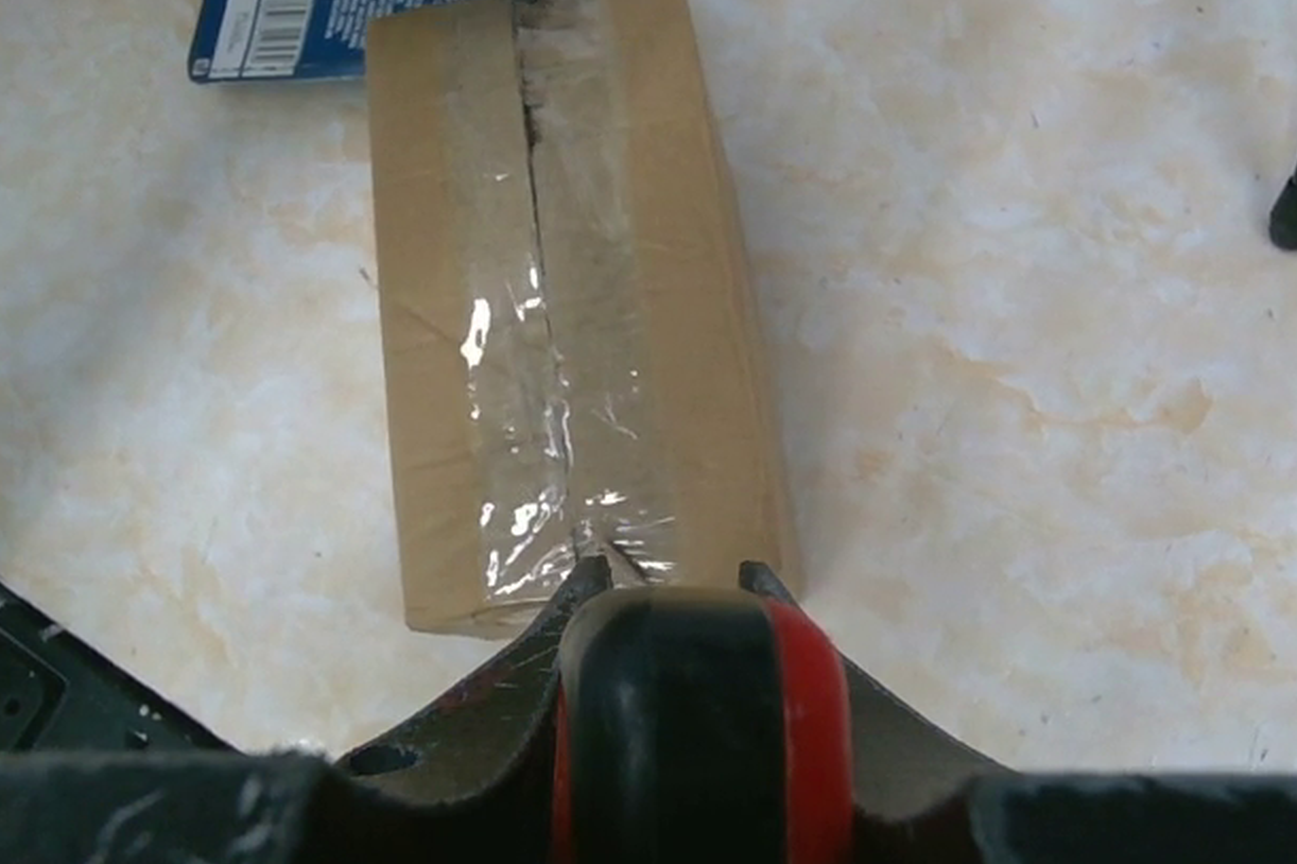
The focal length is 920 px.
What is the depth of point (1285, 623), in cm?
30.4
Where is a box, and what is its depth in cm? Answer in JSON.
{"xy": [584, 440], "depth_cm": 22.9}
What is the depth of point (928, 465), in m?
0.333
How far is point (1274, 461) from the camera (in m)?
0.316
